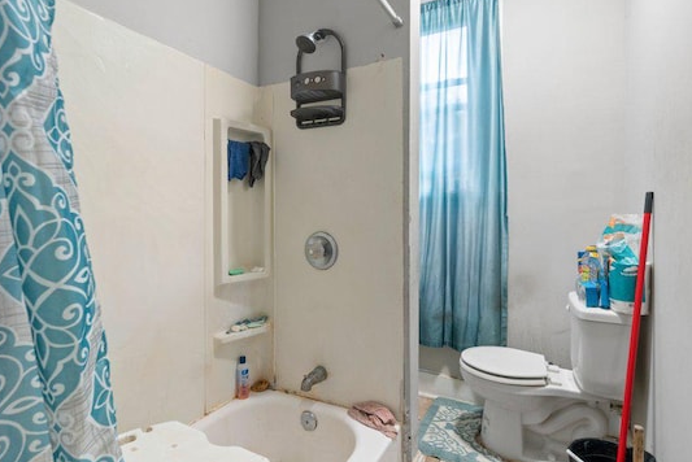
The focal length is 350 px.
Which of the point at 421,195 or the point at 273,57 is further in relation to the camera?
the point at 421,195

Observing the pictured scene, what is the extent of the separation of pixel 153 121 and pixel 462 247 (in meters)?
1.77

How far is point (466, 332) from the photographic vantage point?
7.16ft

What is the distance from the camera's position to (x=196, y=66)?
1.36 metres

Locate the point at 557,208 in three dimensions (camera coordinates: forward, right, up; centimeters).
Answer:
(198, 122, 13)

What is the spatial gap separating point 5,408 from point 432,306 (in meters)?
2.14

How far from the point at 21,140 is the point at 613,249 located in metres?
1.85

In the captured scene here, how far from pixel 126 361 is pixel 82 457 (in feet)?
2.76

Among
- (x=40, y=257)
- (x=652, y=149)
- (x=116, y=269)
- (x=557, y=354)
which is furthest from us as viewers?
(x=557, y=354)

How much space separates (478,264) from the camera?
2.14 metres

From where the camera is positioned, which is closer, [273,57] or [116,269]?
[116,269]

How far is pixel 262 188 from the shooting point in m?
1.62

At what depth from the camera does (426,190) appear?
2.29m

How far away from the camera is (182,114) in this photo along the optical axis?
1.31m

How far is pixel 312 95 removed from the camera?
1457 mm

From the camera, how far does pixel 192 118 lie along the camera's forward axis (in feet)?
4.43

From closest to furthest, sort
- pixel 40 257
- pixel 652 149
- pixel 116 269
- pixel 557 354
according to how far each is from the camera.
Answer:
pixel 40 257
pixel 116 269
pixel 652 149
pixel 557 354

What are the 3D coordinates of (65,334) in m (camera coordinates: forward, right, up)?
(0.42, -0.33, -0.12)

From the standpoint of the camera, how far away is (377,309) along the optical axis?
1.45 metres

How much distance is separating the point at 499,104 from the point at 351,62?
1.08m

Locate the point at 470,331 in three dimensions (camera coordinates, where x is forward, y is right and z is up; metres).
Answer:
(2.17, 0.77, -0.62)

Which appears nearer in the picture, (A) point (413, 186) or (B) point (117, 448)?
(B) point (117, 448)

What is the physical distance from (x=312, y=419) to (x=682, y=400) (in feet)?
4.14
